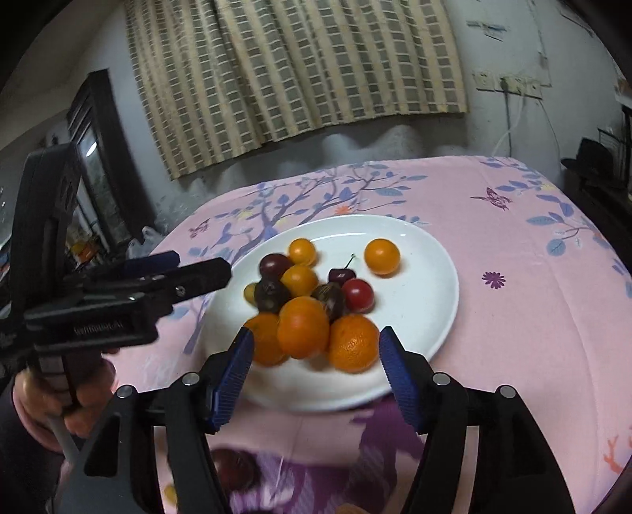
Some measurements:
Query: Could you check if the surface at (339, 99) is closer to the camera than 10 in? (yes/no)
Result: No
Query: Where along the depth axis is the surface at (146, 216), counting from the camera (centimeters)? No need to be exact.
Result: Approx. 131 cm
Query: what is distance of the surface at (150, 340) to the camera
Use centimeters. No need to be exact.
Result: Approx. 8 cm
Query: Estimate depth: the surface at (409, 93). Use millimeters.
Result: Approx. 583 mm
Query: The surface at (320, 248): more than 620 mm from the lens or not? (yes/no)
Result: No
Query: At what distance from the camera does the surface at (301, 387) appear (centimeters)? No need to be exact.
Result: Approx. 18 cm
